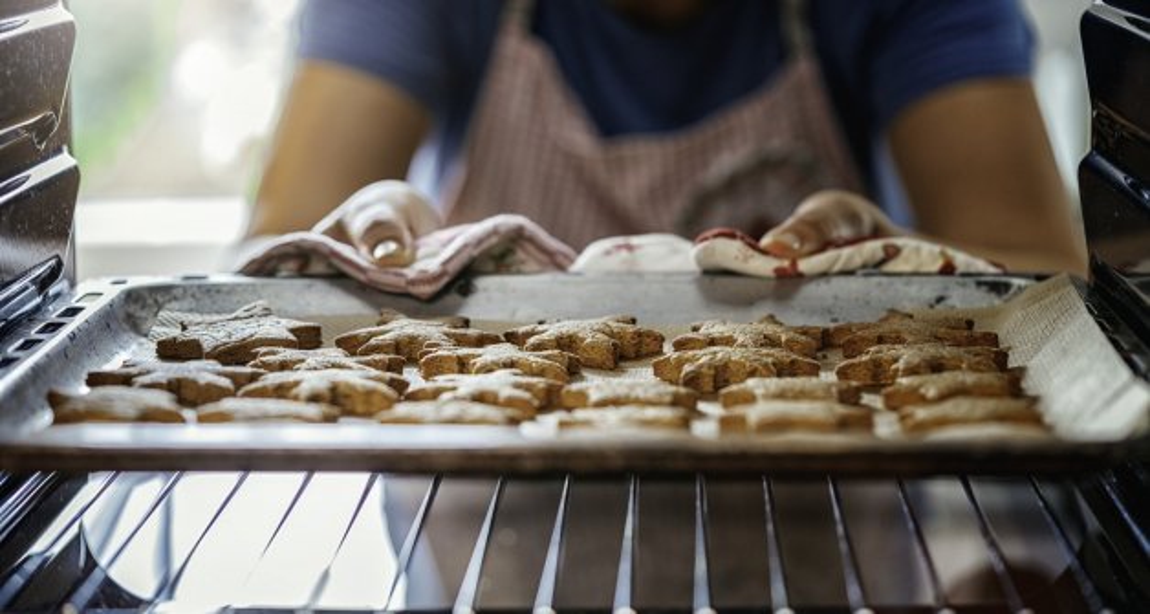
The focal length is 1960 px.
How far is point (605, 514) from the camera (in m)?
0.99
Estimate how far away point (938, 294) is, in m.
0.91
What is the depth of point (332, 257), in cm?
92.0
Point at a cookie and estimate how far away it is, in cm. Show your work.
Pixel: (178, 378)
Edges: (88, 376), (262, 374)
Apparent size = sqrt((262 - 88)^2 + (376 - 374)^2) = 174 px
Actual size: about 7.0 cm
Distance = focal length * actual size / apparent size = 1960 * 7.0 / 174 = 78.9 cm
